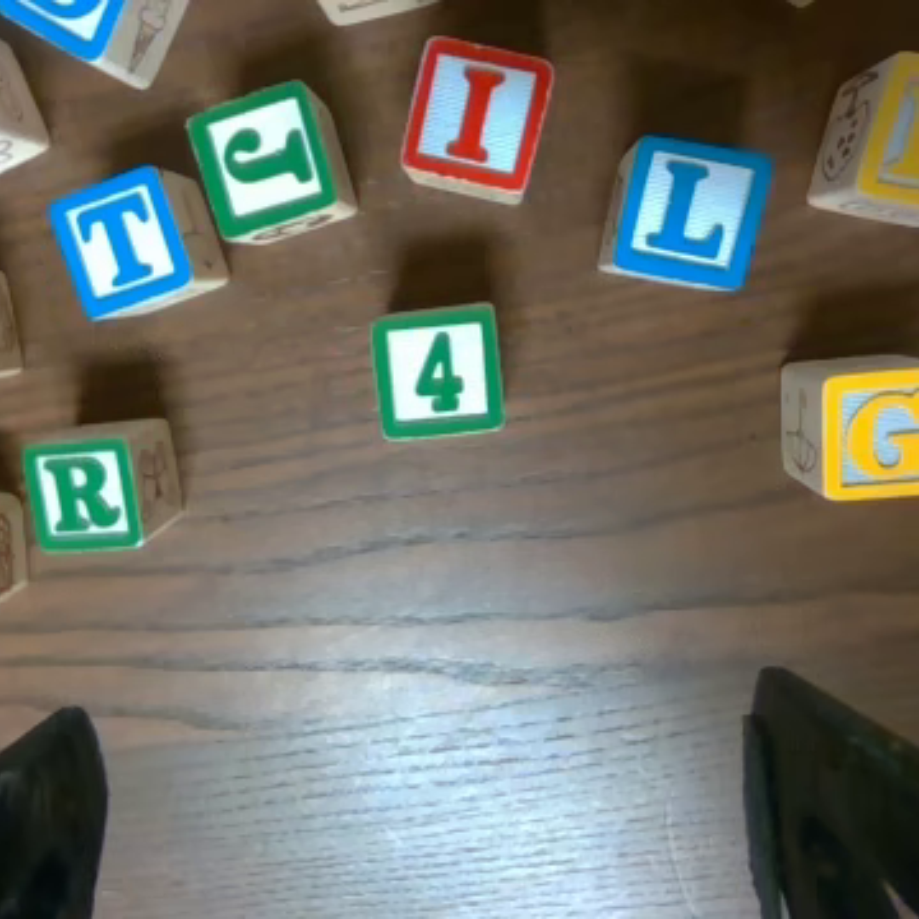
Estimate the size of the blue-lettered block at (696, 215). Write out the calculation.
Physical size ≈ 3.3 cm
Opposite edges: (613, 199), (758, 227)
Size in pixels = √((758 − 613)² + (227 − 199)²) = 148 px
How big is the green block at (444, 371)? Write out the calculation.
Physical size ≈ 3.0 cm
Opposite edges: (375, 379), (499, 366)
Size in pixels = √((499 − 375)² + (379 − 366)²) = 125 px
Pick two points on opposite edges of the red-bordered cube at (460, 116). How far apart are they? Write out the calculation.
Physical size ≈ 2.9 cm
Opposite edges: (414, 106), (538, 134)
Size in pixels = √((538 − 414)² + (134 − 106)²) = 127 px
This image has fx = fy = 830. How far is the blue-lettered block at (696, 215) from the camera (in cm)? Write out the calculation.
Depth = focal length × physical size / size in pixels = 830 × 3.3 / 148 = 18.5 cm
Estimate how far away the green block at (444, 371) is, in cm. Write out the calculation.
Depth = focal length × physical size / size in pixels = 830 × 3.0 / 125 = 19.9 cm
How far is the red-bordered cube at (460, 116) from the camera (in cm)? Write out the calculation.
Depth = focal length × physical size / size in pixels = 830 × 2.9 / 127 = 19.0 cm
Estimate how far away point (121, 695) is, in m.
0.263
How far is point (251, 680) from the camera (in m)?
0.257
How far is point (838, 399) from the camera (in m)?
0.191
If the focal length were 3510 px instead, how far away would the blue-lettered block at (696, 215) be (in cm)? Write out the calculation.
Depth = focal length × physical size / size in pixels = 3510 × 3.3 / 148 = 78.3 cm
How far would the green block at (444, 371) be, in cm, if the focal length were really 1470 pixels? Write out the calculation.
Depth = focal length × physical size / size in pixels = 1470 × 3.0 / 125 = 35.3 cm
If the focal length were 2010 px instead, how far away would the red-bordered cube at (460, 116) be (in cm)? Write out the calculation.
Depth = focal length × physical size / size in pixels = 2010 × 2.9 / 127 = 45.9 cm
